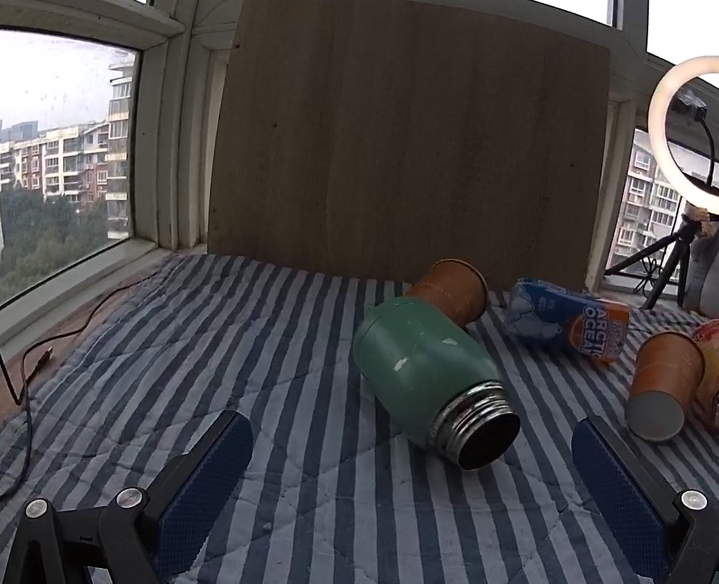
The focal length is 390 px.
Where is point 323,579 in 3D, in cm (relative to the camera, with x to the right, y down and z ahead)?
(-2.2, 13.3, 14.5)

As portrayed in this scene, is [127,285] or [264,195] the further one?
[264,195]

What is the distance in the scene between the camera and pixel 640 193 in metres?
0.535

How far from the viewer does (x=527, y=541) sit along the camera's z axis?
16.4cm

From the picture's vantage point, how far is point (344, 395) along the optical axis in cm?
28.1

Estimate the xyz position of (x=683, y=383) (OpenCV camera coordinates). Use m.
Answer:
(0.244, 0.070, 0.215)

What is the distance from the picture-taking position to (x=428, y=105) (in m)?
0.463

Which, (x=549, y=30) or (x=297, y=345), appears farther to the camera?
(x=549, y=30)

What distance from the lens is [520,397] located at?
0.951ft

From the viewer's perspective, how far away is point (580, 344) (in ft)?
1.097

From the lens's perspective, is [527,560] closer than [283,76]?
Yes

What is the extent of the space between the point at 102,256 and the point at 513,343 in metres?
0.557

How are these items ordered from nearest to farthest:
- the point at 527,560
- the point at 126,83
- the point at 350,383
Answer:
the point at 527,560, the point at 350,383, the point at 126,83

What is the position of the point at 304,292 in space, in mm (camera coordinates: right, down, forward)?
(-62, 0, 438)

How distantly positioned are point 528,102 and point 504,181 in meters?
0.120

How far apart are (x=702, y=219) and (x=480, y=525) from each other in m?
0.586

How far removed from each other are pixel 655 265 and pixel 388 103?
19.82 inches

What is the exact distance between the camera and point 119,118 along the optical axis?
46.6 cm

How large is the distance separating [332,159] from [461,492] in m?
0.423

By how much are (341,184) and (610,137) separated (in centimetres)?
43.8

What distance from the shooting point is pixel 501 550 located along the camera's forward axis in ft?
0.525

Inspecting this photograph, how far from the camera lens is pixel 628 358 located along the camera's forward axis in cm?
35.2

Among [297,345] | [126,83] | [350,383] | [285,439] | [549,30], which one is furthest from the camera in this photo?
[126,83]
